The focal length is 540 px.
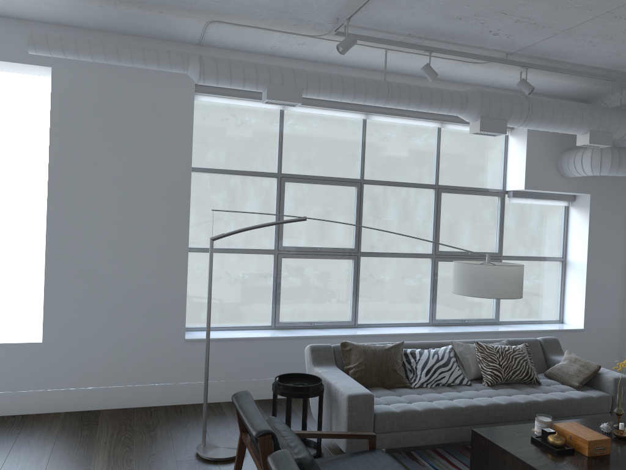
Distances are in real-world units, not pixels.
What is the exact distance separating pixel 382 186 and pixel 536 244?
9.40 metres

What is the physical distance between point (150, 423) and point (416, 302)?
2065cm

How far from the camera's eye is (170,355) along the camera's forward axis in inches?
191

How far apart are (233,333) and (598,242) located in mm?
4362

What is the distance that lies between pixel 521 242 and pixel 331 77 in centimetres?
2483

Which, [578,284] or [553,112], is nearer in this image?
[553,112]

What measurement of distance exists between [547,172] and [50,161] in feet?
16.7

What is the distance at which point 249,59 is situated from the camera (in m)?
5.00

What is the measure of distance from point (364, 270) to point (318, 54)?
18.3m

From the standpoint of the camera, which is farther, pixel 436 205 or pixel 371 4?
pixel 436 205

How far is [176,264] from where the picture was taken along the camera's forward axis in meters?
4.84

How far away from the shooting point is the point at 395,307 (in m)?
23.7

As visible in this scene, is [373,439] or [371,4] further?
[371,4]

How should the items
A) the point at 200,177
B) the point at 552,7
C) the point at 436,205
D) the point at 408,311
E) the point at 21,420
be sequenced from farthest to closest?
the point at 408,311 > the point at 200,177 > the point at 436,205 > the point at 21,420 > the point at 552,7

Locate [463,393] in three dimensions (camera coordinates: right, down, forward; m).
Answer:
(1.18, 1.24, 4.25)

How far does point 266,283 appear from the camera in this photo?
798 inches

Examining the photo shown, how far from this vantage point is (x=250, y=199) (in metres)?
19.9

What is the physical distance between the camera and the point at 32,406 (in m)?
4.49

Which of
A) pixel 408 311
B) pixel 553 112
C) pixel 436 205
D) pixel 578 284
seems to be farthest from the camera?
pixel 408 311

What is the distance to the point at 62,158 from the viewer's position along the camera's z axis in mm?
4523

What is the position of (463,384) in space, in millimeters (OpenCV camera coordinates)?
(1232, 1217, 4432)

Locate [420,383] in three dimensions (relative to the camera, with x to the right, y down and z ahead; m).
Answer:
(0.86, 1.18, 4.32)

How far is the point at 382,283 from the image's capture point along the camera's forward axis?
22924 millimetres
